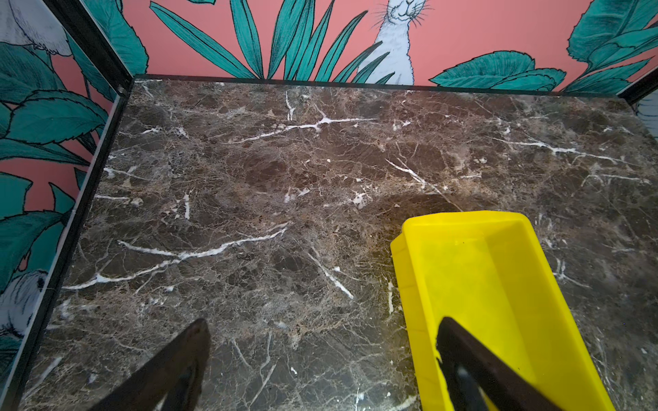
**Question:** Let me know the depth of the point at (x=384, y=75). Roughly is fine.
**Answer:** Approximately 50 centimeters.

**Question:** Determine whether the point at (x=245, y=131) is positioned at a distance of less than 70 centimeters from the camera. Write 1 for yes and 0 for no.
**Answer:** 1

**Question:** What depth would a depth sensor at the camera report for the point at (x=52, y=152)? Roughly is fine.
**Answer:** Somewhere near 33 centimeters.

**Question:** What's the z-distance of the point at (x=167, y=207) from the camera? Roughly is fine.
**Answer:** I'd estimate 33 centimeters.

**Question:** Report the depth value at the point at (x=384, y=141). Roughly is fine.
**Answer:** I'd estimate 44 centimeters.

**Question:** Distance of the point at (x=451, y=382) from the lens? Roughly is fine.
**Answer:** It's 9 centimeters away.

